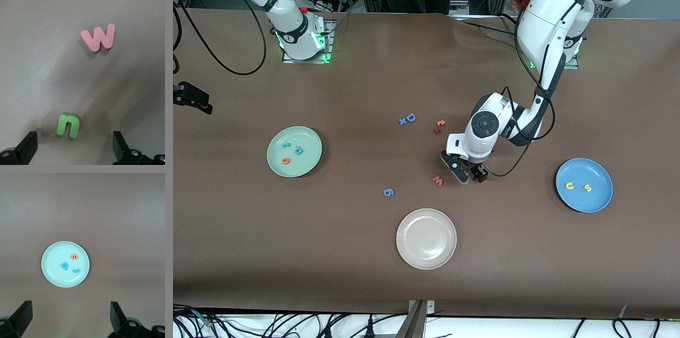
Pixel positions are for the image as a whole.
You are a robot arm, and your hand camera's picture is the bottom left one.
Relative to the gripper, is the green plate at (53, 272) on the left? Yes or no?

Yes

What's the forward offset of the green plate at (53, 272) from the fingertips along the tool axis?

41.0 centimetres

